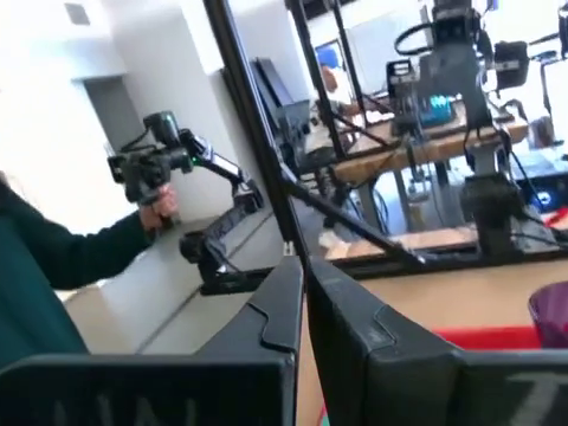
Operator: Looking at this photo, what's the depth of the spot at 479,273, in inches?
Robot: 28.3 in, roughly.
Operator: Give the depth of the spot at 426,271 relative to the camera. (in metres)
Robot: That's 0.792 m.
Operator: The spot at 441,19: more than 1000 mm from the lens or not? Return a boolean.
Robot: False
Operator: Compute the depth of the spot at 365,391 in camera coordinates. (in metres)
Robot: Its depth is about 0.061 m.
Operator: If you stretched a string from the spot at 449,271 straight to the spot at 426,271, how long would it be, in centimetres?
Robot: That's roughly 4.4 cm.
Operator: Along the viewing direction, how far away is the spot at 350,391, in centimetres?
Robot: Roughly 6.7 cm.
